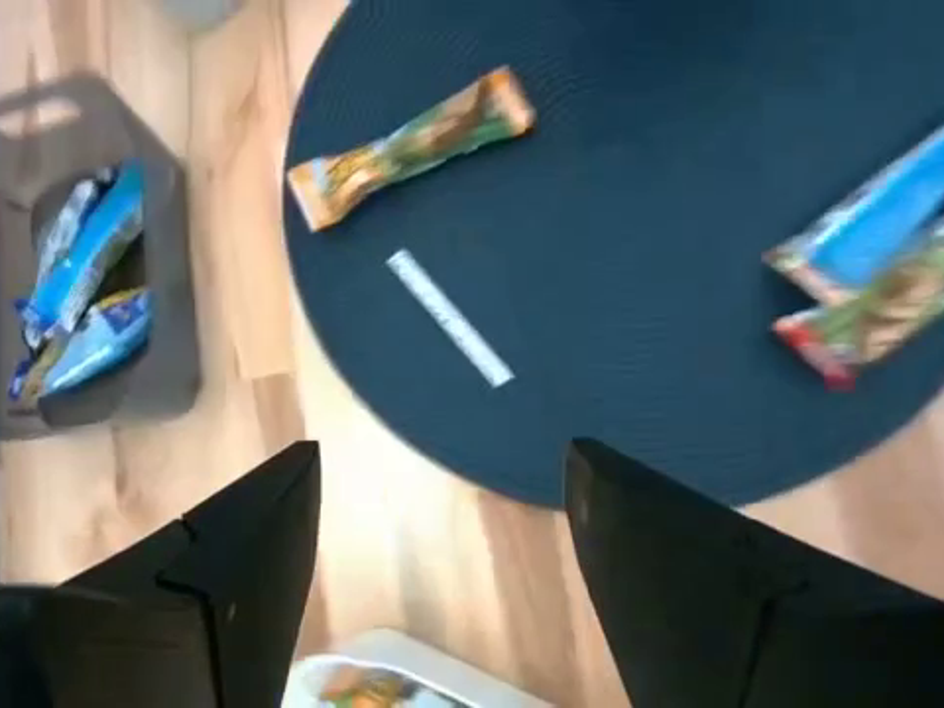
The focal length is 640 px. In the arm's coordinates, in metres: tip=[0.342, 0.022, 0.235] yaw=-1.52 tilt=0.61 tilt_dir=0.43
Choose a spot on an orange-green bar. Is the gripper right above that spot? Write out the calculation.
Orange-green bar: pixel (413, 146)
Going straight down, the gripper lands at: (524, 490)
Error right in the image ≈ -0.051 m
Error up in the image ≈ 0.192 m
Image right, in the arm's axes = (cos(yaw), sin(yaw)) = (cos(-1.52), sin(-1.52)) = (0.051, -0.999)
Image up, in the arm's axes = (-sin(yaw), cos(yaw)) = (0.999, 0.051)
Move = error right * image right + error up * image up = -0.051 * (0.051, -0.999) + 0.192 * (0.999, 0.051) = (0.189, 0.061) m
Target = tip + move = (0.342, 0.022) + (0.189, 0.061) = (0.531, 0.083) m
Distance to move = sqrt(0.189^2 + 0.061^2) = 0.199 m
Lined up (within 0.02 m)? 0.199 >= 0.02, so no
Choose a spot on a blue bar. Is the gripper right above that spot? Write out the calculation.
Blue bar: pixel (915, 197)
Going straight down, the gripper lands at: (524, 490)
Error right in the image ≈ 0.188 m
Error up in the image ≈ 0.133 m
Image right, in the arm's axes = (cos(yaw), sin(yaw)) = (cos(-1.52), sin(-1.52)) = (0.051, -0.999)
Image up, in the arm's axes = (-sin(yaw), cos(yaw)) = (0.999, 0.051)
Move = error right * image right + error up * image up = 0.188 * (0.051, -0.999) + 0.133 * (0.999, 0.051) = (0.142, -0.181) m
Target = tip + move = (0.342, 0.022) + (0.142, -0.181) = (0.484, -0.159) m
Distance to move = sqrt(0.142^2 + (-0.181)^2) = 0.230 m
Lined up (within 0.02 m)? 0.230 >= 0.02, so no
